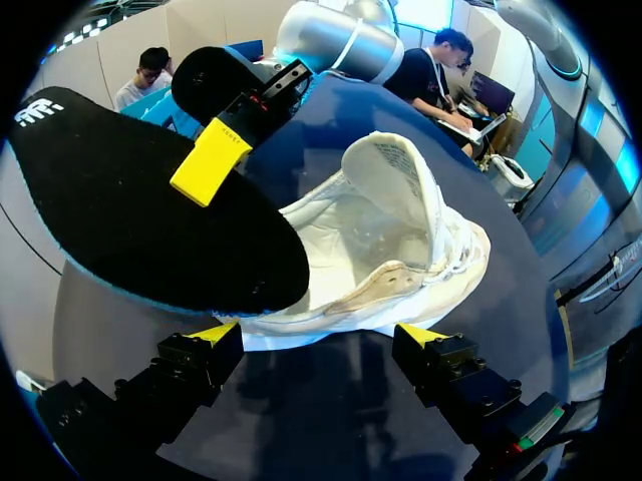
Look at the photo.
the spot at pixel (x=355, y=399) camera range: 6.0 inches
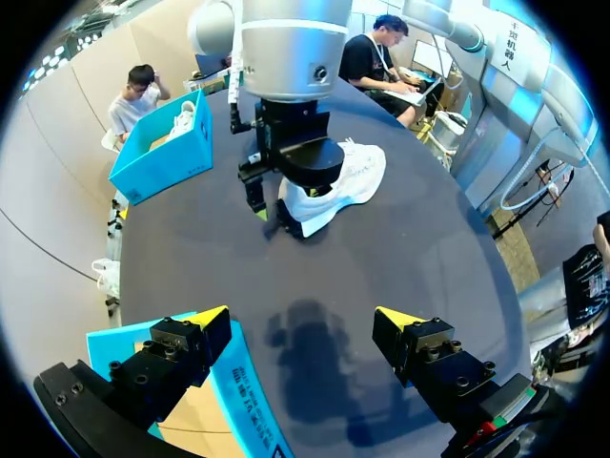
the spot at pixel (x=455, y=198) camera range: 16.7 inches
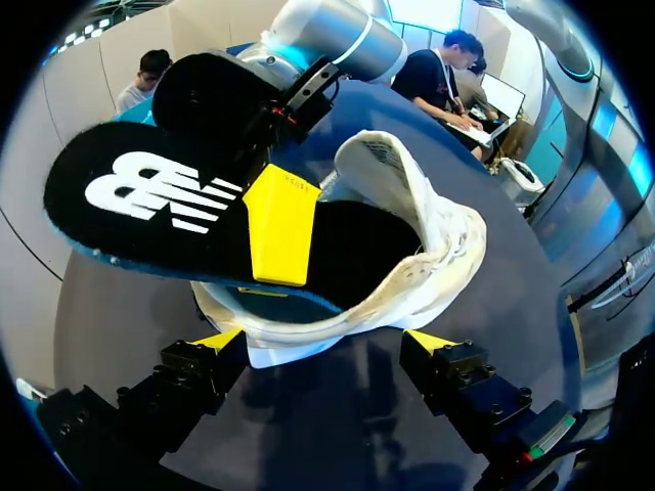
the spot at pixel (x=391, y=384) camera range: 6.4 inches
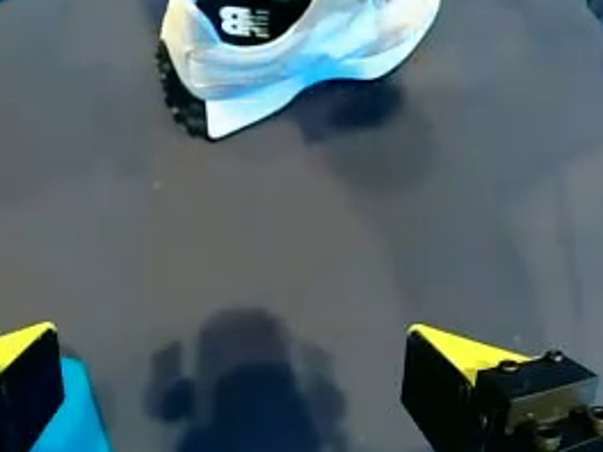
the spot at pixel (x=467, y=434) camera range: 3.6 inches
